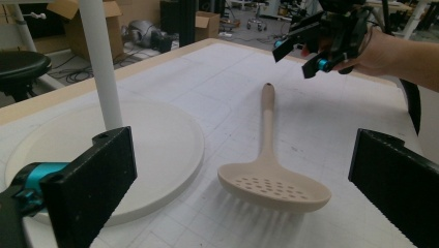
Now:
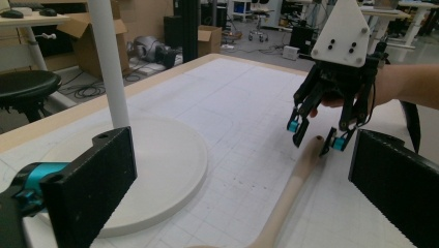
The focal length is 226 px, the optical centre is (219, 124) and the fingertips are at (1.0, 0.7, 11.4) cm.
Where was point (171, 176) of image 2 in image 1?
[164, 163]
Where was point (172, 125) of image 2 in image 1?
[166, 109]
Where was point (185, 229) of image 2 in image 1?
[179, 221]
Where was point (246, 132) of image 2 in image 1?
[245, 119]
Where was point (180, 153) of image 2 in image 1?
[175, 139]
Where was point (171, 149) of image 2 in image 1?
[165, 134]
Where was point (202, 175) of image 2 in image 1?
[198, 163]
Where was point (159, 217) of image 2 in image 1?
[150, 207]
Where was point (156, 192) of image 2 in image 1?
[148, 180]
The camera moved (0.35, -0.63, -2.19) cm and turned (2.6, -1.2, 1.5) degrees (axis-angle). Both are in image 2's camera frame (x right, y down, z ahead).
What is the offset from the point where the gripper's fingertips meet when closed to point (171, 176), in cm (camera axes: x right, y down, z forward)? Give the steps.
Match in image 1: (164, 163)
Lens distortion: small
With the camera's turn undone = (164, 163) rotated by (-2.6, 1.2, -1.5) degrees = (170, 175)
Shift in x = 170 - 171 = -1 px, too small to triangulate
Depth ≈ 26.8 cm
Right of the camera = (x - centre x) · depth / focal length = (171 - 219) · 26.8 / 226 = -5.7 cm
Down from the camera = (y - centre y) · depth / focal length = (176 - 124) · 26.8 / 226 = 6.2 cm
Offset = (right, down, depth) - fingertips = (-5.7, 6.2, 26.8) - (1.0, 0.7, 11.4) = (-6.7, 5.5, 15.4) cm
Would closing now pinch that exact spot? no
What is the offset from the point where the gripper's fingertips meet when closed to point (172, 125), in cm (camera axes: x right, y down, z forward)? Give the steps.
Match in image 1: (166, 109)
Lens distortion: small
With the camera's turn undone = (166, 109) rotated by (-2.6, 1.2, -1.5) degrees = (171, 121)
Shift in y = 121 - 125 = -4 px, too small to triangulate
Depth ≈ 36.3 cm
Right of the camera = (x - centre x) · depth / focal length = (172 - 219) · 36.3 / 226 = -7.5 cm
Down from the camera = (y - centre y) · depth / focal length = (125 - 124) · 36.3 / 226 = 0.2 cm
Offset = (right, down, depth) - fingertips = (-7.5, 0.2, 36.3) - (1.0, 0.7, 11.4) = (-8.5, -0.5, 24.9) cm
Would closing now pinch that exact spot? no
